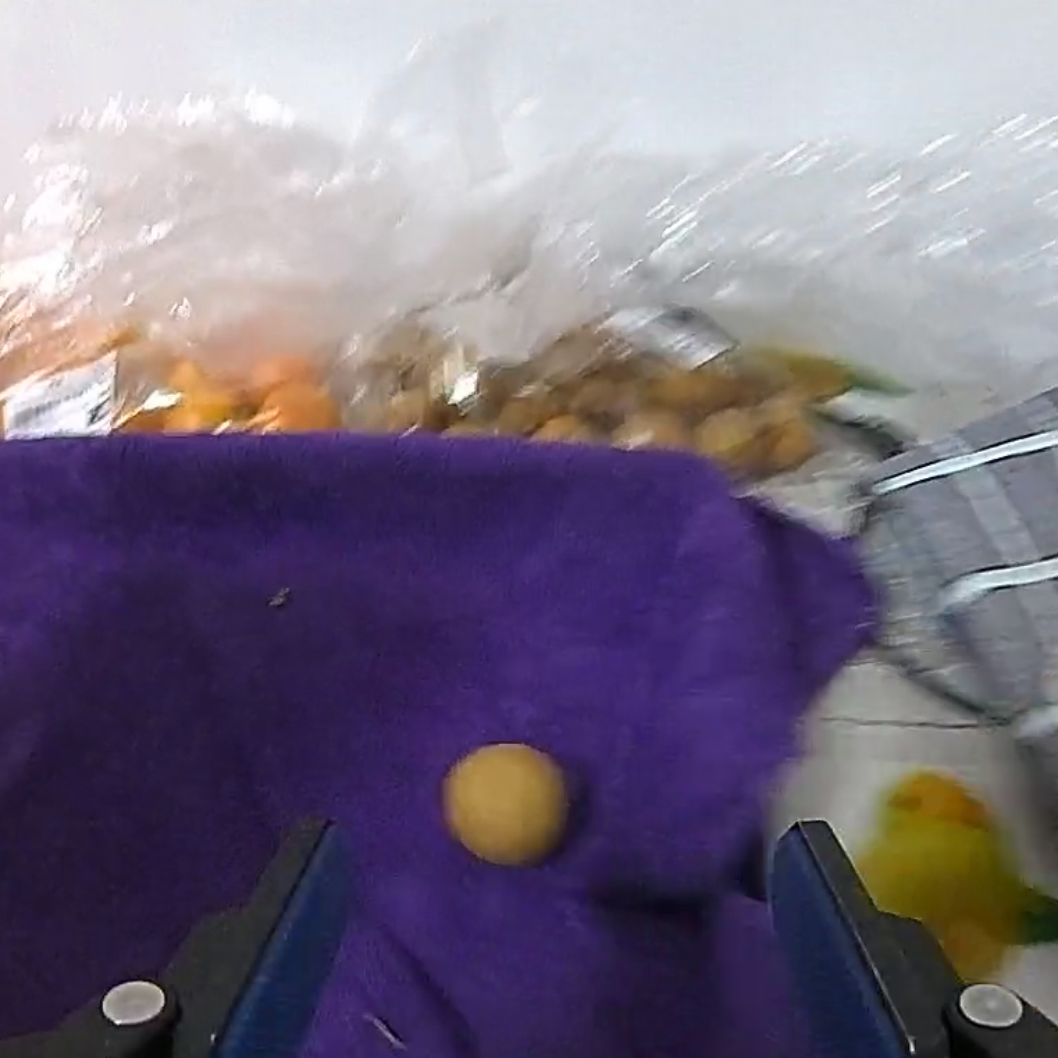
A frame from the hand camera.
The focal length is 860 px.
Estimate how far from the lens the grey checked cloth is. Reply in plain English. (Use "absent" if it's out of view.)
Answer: About 8.8 in from the camera.
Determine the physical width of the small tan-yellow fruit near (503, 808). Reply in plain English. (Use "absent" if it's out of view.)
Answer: It's about 1.1 in across.
